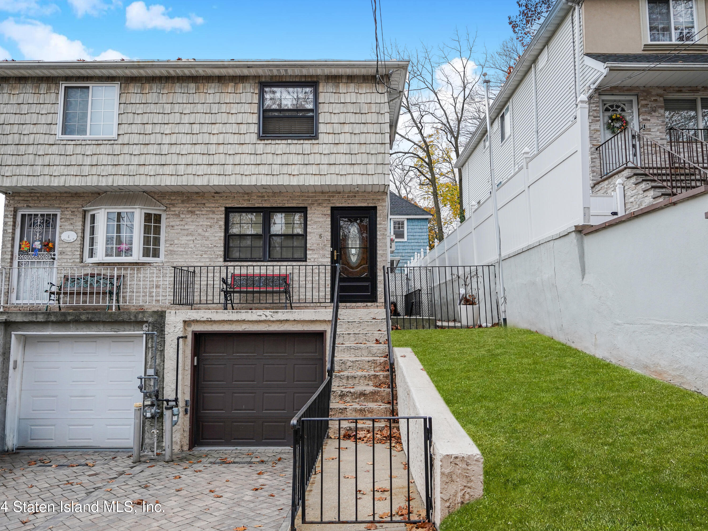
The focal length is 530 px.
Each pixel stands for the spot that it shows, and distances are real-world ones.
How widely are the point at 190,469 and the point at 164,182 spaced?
19.5 ft

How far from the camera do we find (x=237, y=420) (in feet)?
34.9

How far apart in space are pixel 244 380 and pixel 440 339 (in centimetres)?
407

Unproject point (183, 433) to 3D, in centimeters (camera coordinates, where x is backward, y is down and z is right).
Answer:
(-1022, 322, -328)

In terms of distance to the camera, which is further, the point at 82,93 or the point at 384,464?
the point at 82,93

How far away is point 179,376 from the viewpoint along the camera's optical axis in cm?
1028

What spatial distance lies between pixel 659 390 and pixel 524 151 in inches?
243

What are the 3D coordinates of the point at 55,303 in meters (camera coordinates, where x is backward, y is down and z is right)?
(-11.63, 0.84, -6.51)

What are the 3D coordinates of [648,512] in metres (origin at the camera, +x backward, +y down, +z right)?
(-3.63, 1.71, 2.04)

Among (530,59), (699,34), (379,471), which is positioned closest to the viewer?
(379,471)

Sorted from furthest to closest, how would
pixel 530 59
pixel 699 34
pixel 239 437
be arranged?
pixel 530 59 → pixel 699 34 → pixel 239 437

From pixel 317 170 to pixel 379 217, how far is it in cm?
177

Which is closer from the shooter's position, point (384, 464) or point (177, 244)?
point (384, 464)

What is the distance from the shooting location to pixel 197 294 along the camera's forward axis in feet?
38.5

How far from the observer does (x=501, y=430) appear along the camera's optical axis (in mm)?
5363

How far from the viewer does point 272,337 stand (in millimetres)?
10867

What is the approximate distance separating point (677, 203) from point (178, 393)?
8848 mm

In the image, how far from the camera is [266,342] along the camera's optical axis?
1087 cm

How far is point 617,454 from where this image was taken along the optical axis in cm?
454

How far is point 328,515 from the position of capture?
188 inches

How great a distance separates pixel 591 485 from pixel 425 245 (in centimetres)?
2472

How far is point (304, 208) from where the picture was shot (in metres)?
12.1

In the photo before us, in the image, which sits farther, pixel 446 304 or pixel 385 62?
pixel 446 304
